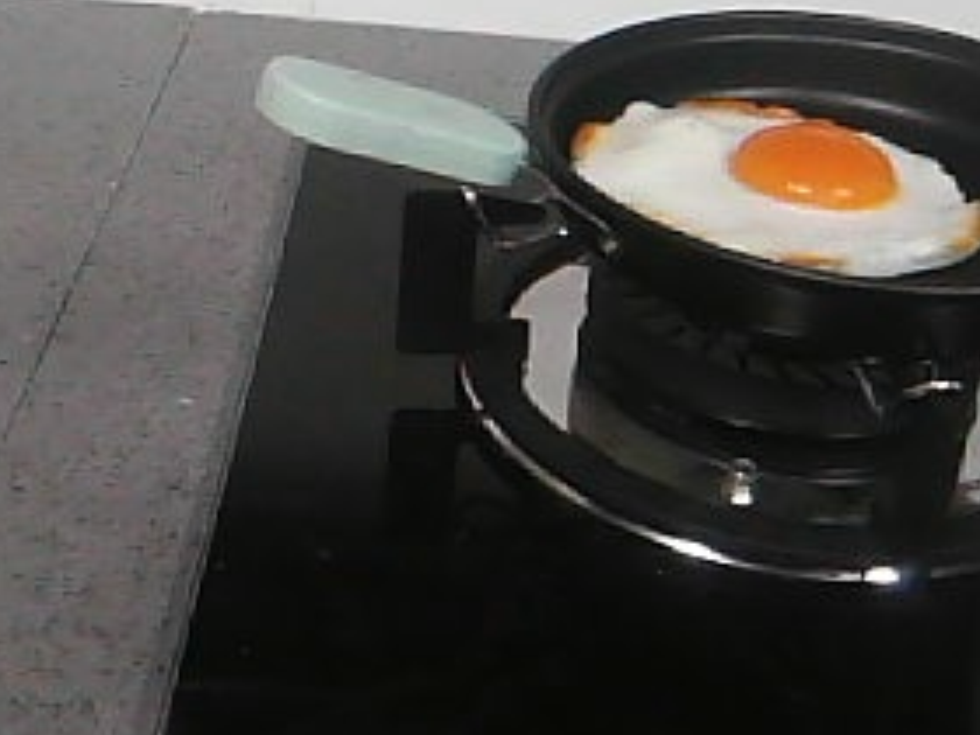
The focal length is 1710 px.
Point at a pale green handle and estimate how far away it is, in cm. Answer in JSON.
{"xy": [344, 110], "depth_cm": 37.1}
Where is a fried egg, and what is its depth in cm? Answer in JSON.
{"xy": [757, 180], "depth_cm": 44.8}
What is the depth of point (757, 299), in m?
0.38
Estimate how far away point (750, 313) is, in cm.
38.9
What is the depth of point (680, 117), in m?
0.47
